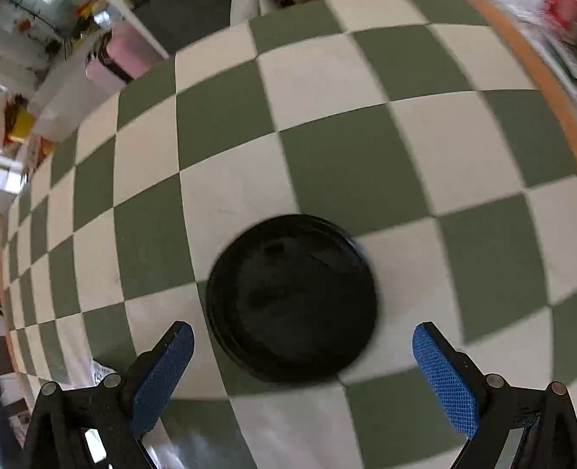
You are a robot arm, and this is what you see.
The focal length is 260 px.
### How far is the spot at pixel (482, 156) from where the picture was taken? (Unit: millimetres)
132 millimetres.

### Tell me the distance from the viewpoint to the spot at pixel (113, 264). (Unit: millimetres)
186 millimetres.

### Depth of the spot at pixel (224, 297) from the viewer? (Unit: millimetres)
152 millimetres.

